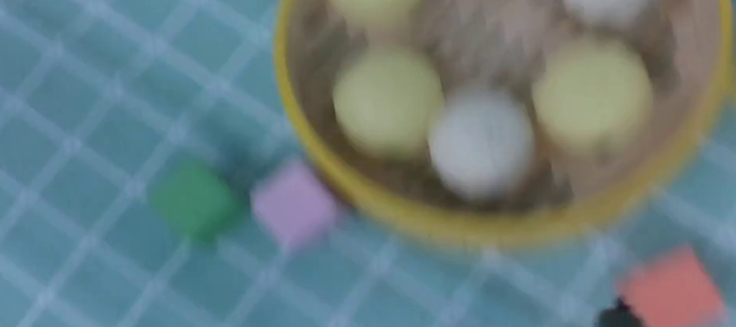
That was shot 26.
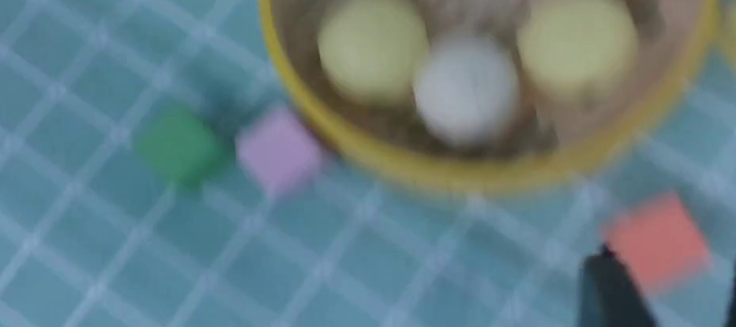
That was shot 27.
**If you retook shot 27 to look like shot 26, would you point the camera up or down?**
Up.

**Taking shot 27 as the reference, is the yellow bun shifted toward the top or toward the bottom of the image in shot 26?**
Toward the bottom.

